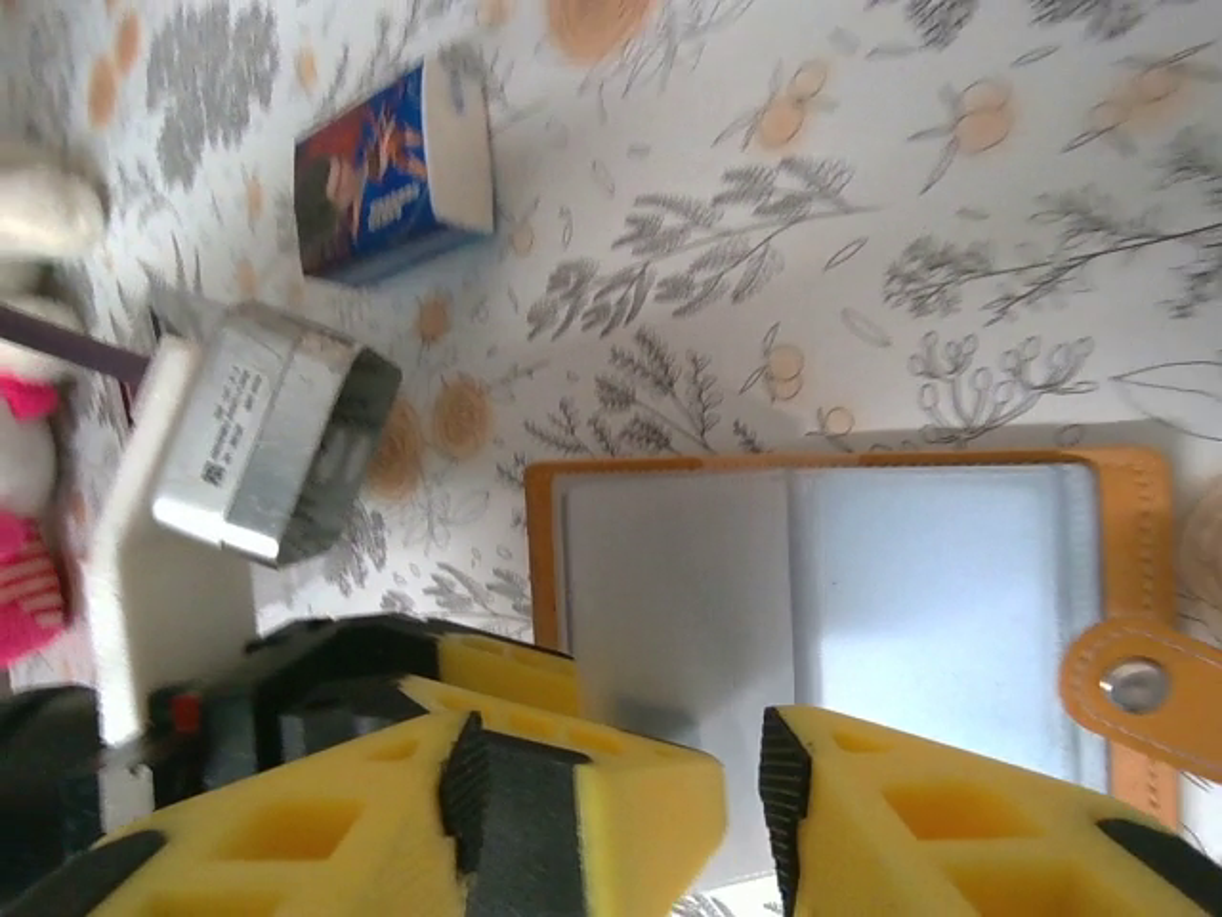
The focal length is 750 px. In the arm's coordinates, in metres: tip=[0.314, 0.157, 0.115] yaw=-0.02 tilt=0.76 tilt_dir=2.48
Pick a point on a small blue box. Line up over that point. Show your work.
Small blue box: pixel (392, 180)
Going straight down, the gripper lands at: (874, 608)
Gap right in the picture ~ -0.138 m
Gap up in the picture ~ 0.122 m
Picture right, in the arm's axes = (cos(yaw), sin(yaw)) = (cos(-0.02), sin(-0.02)) = (1.000, -0.020)
Picture up, in the arm's axes = (-sin(yaw), cos(yaw)) = (0.020, 1.000)
Move = gap right * picture right + gap up * picture up = -0.138 * (1.000, -0.020) + 0.122 * (0.020, 1.000) = (-0.136, 0.125) m
Target = tip + move = (0.314, 0.157) + (-0.136, 0.125) = (0.178, 0.282) m
Distance to move = sqrt((-0.136)**2 + 0.125**2) = 0.185 m
Lined up already (within 0.02 m)? 0.185 >= 0.02, so no
